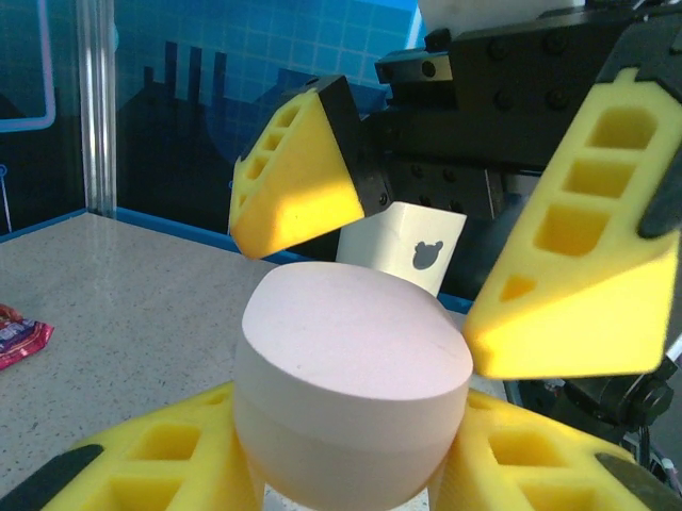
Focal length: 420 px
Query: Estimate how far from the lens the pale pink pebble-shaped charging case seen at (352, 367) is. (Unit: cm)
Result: Somewhere near 5.8cm.
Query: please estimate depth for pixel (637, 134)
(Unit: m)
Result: Around 0.079m.
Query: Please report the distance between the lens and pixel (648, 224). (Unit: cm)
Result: Somewhere near 6.6cm.
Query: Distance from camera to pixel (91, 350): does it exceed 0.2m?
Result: Yep.
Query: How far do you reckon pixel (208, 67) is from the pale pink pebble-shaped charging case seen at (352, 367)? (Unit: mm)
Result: 724mm or so.
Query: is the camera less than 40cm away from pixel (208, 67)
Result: Nope.
